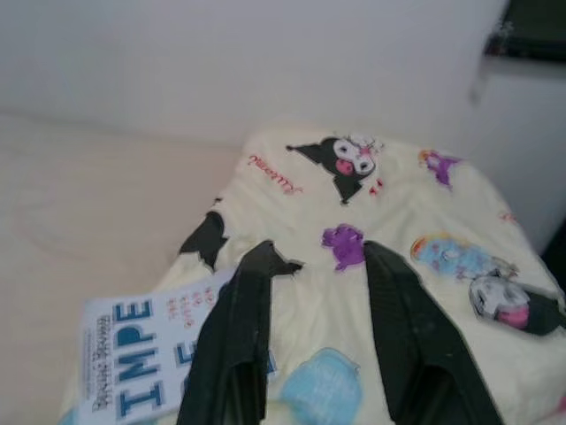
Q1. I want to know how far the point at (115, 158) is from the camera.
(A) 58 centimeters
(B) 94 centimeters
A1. B

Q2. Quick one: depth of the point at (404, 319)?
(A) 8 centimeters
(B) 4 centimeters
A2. A

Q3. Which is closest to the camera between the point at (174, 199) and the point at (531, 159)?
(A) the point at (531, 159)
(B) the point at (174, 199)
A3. B

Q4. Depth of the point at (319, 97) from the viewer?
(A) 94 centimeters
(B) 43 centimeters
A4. A

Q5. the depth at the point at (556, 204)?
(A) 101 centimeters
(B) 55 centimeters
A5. A

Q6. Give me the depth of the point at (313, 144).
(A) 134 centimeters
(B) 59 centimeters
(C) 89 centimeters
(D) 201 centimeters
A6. C

